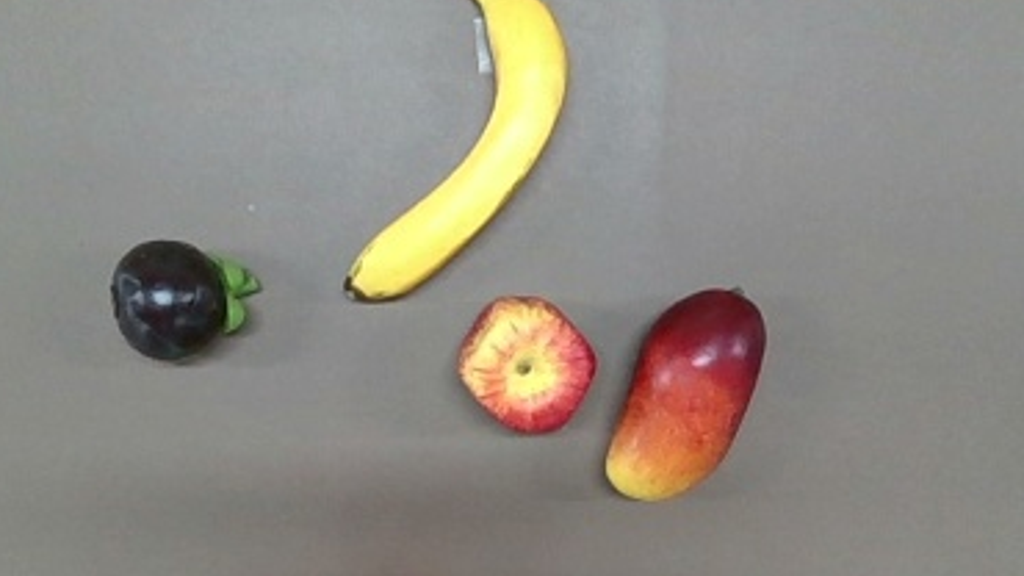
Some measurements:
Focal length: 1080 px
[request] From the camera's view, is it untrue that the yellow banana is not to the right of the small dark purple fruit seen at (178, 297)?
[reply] Yes
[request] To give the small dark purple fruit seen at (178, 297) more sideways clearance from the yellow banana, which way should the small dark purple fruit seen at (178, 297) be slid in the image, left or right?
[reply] Left
